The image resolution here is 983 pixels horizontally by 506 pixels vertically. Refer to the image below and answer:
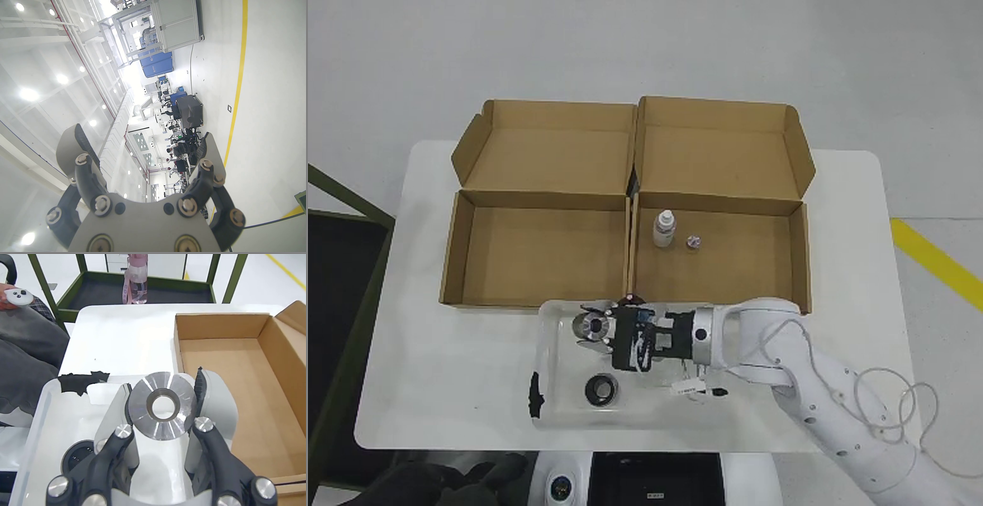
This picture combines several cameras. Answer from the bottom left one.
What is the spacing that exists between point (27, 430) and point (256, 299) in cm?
194.9

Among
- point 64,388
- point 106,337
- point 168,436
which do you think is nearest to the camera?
point 168,436

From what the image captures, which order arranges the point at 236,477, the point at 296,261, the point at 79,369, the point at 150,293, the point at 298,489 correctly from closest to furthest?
the point at 236,477 < the point at 298,489 < the point at 79,369 < the point at 150,293 < the point at 296,261

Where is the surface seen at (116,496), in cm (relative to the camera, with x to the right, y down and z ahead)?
(-1.3, 4.0, 6.2)

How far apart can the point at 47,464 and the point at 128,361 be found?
0.754 ft

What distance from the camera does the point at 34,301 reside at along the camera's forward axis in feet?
2.345

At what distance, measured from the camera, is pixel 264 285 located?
5.879 ft

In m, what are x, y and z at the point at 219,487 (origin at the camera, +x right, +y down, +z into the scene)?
(0.023, 0.038, 0.060)

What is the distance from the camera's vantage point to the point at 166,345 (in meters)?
0.416

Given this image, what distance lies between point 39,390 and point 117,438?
1.581ft

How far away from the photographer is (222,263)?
2.093 metres

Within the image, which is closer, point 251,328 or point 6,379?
point 251,328

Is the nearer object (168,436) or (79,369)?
(168,436)

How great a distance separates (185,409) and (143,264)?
76.4cm

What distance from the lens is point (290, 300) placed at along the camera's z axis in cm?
162.3

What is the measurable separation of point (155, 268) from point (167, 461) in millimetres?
1853

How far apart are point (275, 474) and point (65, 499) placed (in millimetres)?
296

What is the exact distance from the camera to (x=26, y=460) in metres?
0.189

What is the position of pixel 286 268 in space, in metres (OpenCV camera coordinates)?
(1.711, -1.462, 2.116)

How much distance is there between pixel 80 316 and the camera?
49.0 cm

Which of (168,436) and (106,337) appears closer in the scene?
(168,436)

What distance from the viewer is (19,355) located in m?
0.474

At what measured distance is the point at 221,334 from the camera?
1.337ft
